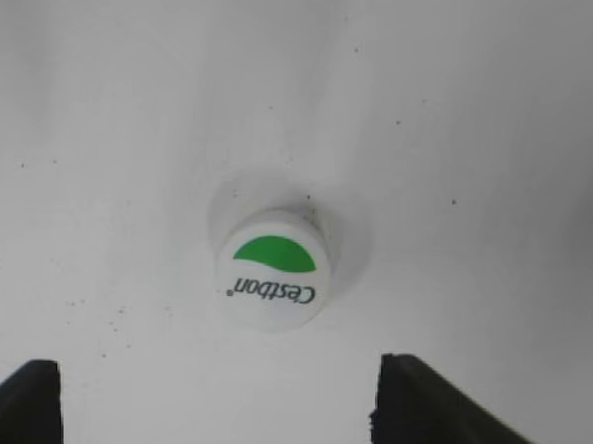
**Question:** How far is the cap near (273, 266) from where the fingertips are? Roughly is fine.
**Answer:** 5 centimeters.

